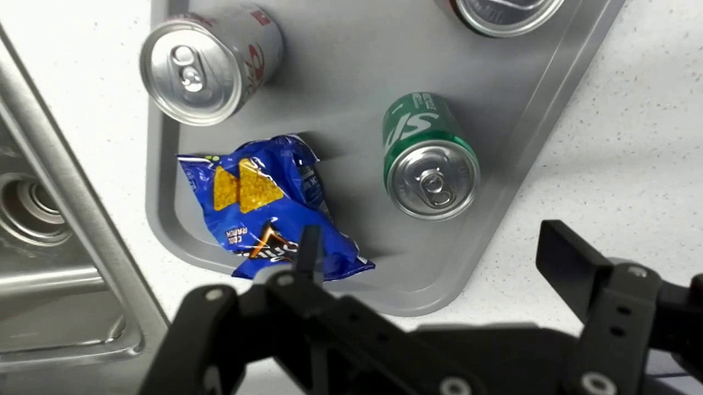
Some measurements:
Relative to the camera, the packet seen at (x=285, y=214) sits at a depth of 315 mm.
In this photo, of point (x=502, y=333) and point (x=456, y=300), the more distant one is point (x=456, y=300).
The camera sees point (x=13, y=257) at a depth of 595 mm.
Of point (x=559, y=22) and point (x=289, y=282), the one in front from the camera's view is point (x=289, y=282).
